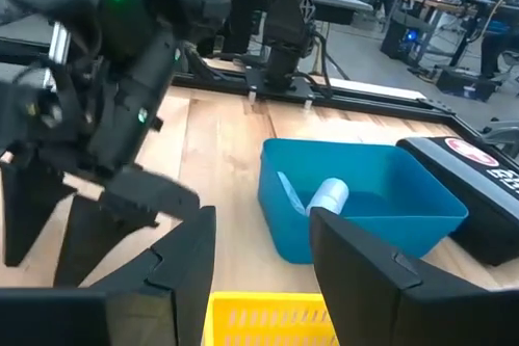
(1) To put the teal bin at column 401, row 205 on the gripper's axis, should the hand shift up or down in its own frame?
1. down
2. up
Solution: 1. down
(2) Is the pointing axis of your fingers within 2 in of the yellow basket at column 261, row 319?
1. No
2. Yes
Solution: 1. No
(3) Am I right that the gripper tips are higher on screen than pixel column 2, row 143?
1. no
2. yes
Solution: 1. no
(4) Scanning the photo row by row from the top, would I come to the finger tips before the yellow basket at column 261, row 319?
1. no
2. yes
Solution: 2. yes
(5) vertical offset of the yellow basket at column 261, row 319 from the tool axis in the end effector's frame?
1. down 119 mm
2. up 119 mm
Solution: 1. down 119 mm
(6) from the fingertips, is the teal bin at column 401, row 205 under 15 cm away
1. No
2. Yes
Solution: 1. No
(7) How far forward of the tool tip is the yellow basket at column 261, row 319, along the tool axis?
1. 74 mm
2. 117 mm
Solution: 1. 74 mm
